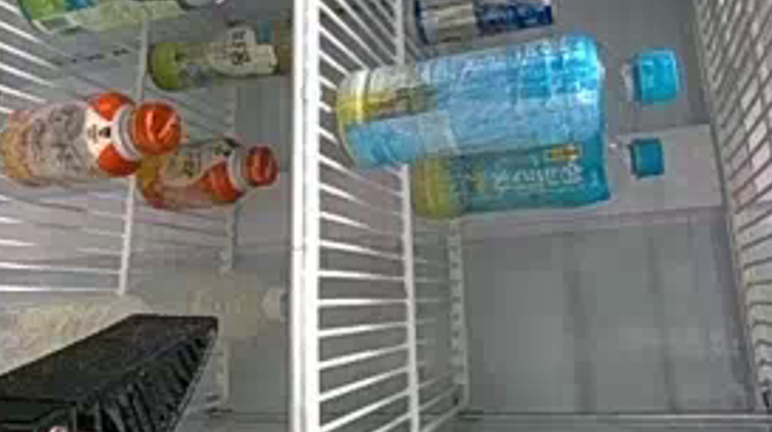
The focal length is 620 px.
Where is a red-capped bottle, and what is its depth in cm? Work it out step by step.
Pixel: (74, 142)
Endpoints: (81, 103), (93, 178)
Size in the image = sqrt((93 - 81)^2 + (178 - 103)^2) = 76 px
Physical size: about 5.6 cm
Distance = focal length * physical size / size in the image = 620 * 5.6 / 76 = 45.7 cm
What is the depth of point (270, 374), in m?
0.686
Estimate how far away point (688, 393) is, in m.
0.574
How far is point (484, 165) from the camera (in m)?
0.497
